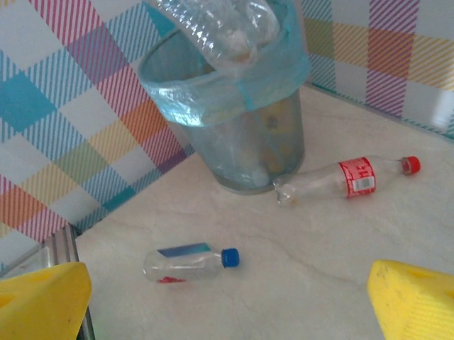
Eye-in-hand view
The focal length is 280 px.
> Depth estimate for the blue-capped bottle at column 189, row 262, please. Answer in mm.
465 millimeters.
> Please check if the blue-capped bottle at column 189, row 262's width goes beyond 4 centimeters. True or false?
True.
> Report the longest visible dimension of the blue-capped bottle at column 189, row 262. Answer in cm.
16.5 centimeters.
